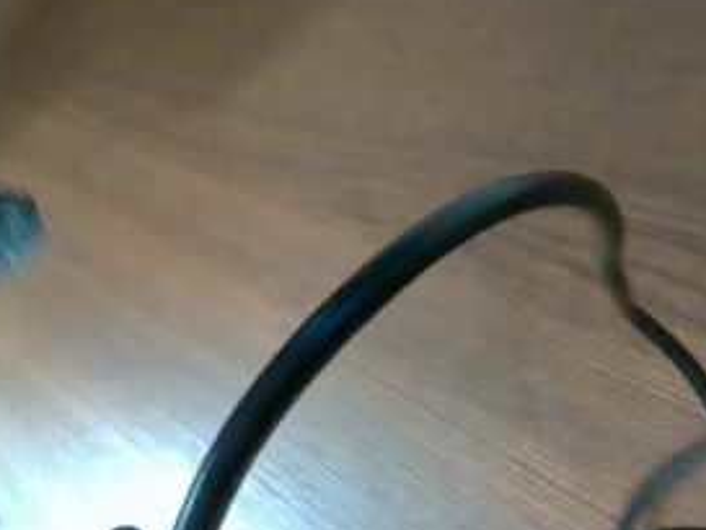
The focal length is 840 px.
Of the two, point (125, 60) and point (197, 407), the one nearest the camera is point (197, 407).
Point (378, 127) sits 410 mm from the camera.
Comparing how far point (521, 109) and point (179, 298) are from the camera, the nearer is point (521, 109).
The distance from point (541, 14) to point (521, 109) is 42 mm.
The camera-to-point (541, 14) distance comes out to 372 mm.
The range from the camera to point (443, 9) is 406 mm.
